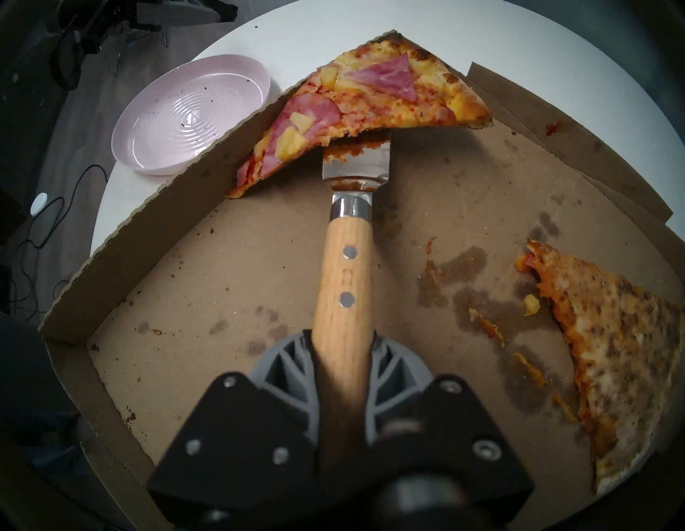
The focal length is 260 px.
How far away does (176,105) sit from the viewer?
268 mm

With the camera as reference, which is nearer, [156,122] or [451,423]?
[451,423]

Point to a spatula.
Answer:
(344,277)

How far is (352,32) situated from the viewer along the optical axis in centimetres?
30.6

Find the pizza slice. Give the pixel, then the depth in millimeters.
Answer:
(371, 96), 166 millimeters

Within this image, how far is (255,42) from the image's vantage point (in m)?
0.313

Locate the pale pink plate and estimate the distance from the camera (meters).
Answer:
[192, 111], 0.261 meters

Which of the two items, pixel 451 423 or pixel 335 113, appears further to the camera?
pixel 335 113

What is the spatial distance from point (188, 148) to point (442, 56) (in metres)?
0.310

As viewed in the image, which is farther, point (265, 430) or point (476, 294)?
point (476, 294)

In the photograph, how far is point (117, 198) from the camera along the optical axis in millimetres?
230

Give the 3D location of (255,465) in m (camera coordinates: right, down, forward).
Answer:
(-0.018, 0.045, 0.050)

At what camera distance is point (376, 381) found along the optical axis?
8.0 cm

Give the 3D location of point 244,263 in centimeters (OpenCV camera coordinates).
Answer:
(-7.1, 0.3, 19.2)

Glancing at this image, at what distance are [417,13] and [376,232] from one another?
0.381 meters

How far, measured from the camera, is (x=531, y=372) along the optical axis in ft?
0.498

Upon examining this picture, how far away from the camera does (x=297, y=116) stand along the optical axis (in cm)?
17.2

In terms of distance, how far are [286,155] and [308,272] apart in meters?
0.081

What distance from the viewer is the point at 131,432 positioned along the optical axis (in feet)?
0.493

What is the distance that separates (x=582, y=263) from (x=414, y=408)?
0.193 metres
